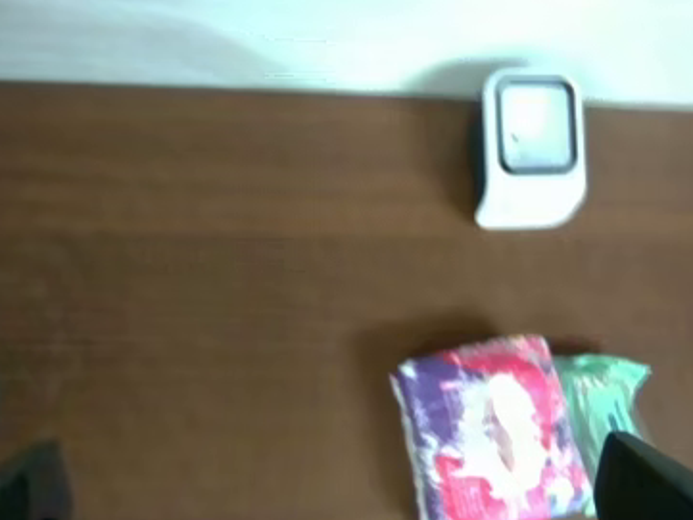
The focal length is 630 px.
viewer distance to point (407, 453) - 514 millimeters
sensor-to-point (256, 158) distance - 589 millimeters
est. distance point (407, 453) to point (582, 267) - 242 millimeters
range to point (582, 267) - 590 millimeters
